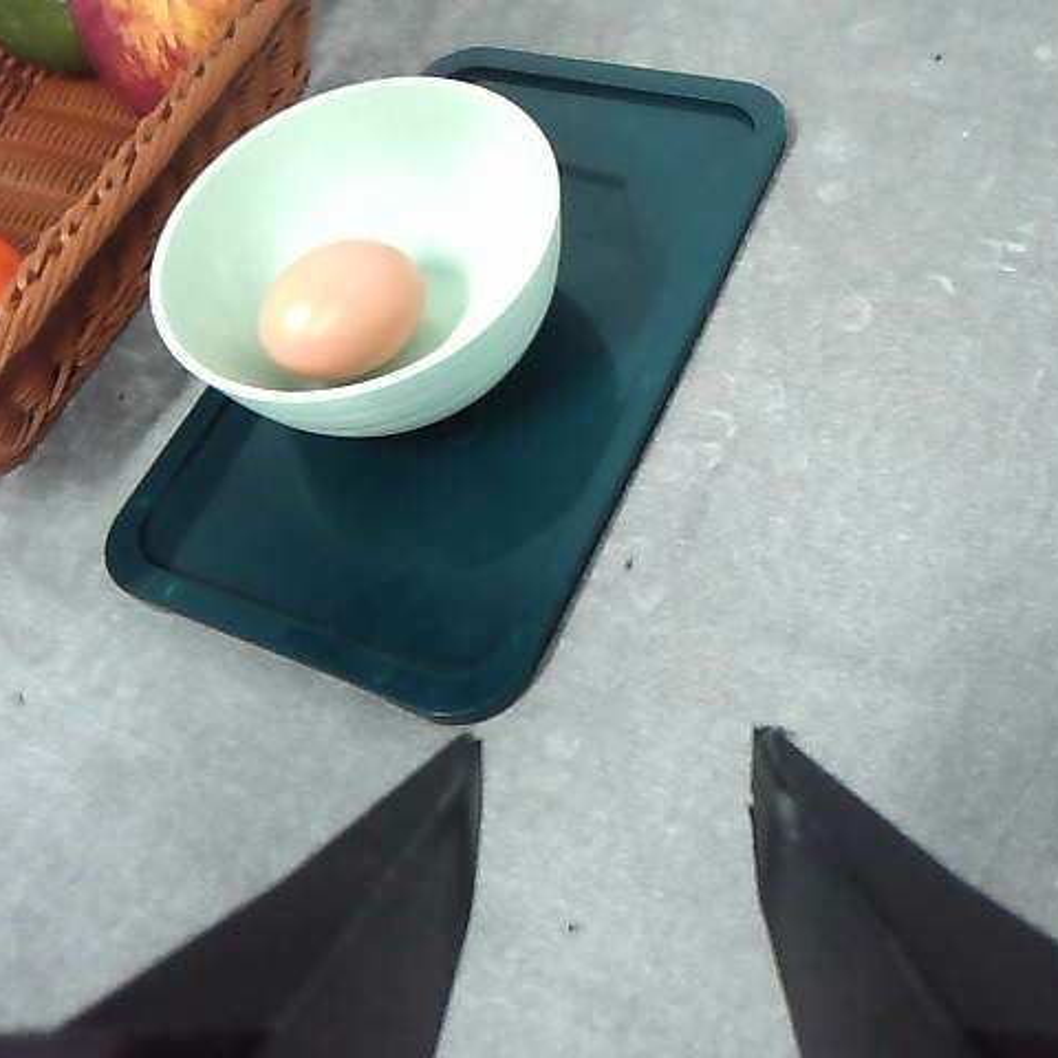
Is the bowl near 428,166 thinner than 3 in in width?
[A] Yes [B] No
B
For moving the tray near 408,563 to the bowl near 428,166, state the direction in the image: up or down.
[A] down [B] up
B
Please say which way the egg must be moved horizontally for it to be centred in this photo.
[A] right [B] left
A
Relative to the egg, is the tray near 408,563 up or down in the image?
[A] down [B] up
A
